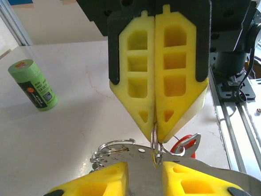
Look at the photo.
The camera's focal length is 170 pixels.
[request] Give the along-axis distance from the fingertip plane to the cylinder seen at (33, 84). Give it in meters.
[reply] 0.264 meters
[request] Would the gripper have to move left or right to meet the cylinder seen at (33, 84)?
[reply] left
